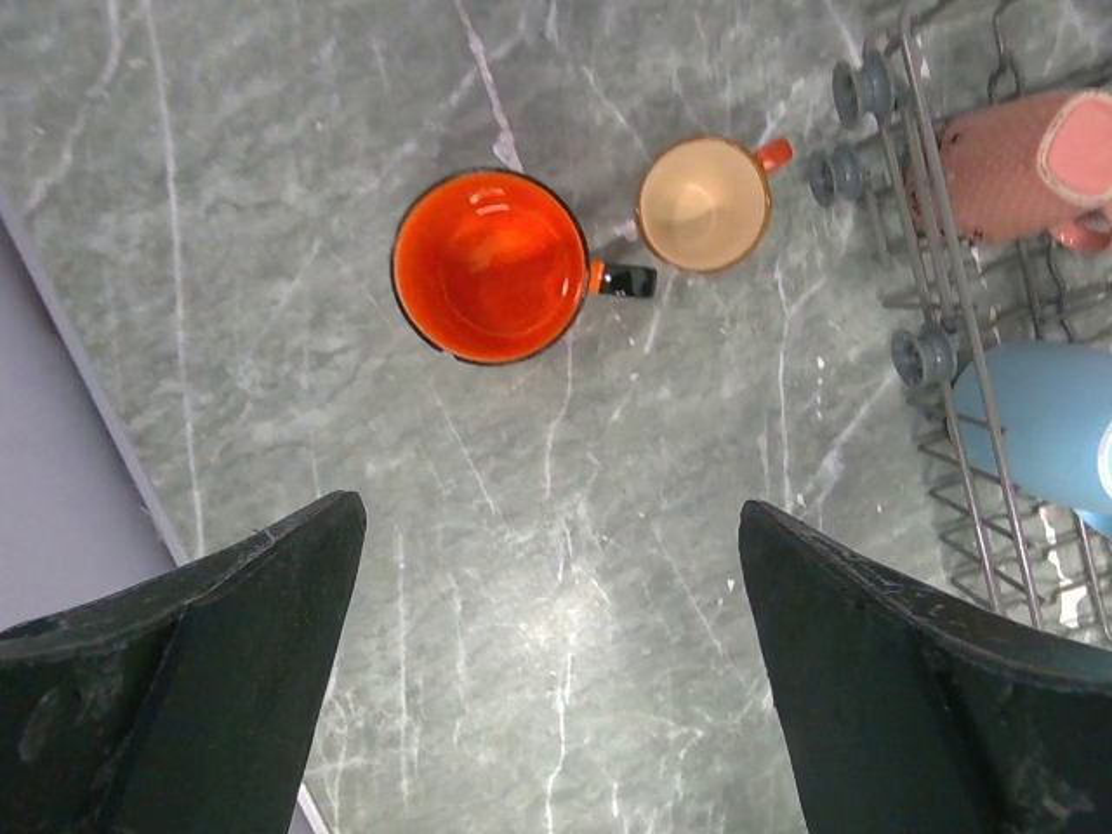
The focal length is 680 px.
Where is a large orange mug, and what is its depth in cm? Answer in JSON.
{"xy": [496, 273], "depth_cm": 38.6}
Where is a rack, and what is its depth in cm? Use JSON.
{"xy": [1020, 556], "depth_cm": 31.4}
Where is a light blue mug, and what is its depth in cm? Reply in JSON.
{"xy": [1052, 386], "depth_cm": 31.9}
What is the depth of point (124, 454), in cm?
42.1
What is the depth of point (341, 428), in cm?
40.7
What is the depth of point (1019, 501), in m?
0.408
